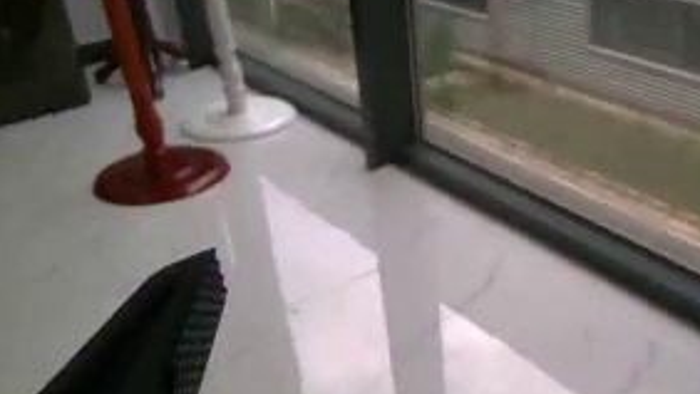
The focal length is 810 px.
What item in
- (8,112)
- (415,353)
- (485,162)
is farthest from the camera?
(8,112)

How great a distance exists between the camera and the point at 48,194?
193.1cm

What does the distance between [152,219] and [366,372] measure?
65.3 centimetres

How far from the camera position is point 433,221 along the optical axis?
1.66 meters

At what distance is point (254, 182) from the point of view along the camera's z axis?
189.1 cm

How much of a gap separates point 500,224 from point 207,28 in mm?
1207

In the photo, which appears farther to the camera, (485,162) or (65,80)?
(65,80)

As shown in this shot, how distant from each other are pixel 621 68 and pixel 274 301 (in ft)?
2.46

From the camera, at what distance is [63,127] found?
89.71 inches

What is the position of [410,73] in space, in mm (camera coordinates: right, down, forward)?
(141, -268, 1815)

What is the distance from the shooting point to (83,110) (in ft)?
7.75

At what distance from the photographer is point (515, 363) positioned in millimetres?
1284

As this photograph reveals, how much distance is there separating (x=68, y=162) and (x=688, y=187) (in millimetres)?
1438

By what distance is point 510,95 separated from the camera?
1655 millimetres

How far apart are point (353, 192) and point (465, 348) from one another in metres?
0.57

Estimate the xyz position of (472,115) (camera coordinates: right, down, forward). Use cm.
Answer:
(27.3, -17.6, 177.2)

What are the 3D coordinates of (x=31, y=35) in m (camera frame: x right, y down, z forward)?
(-0.797, -0.401, 2.262)

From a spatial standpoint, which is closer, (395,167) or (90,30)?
(395,167)

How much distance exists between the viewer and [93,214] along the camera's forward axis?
180.9cm

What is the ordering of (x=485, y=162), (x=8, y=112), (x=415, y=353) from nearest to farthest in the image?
(x=415, y=353) → (x=485, y=162) → (x=8, y=112)

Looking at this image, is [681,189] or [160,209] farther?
[160,209]

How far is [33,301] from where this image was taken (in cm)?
155.3

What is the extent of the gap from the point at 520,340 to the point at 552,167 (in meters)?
0.44
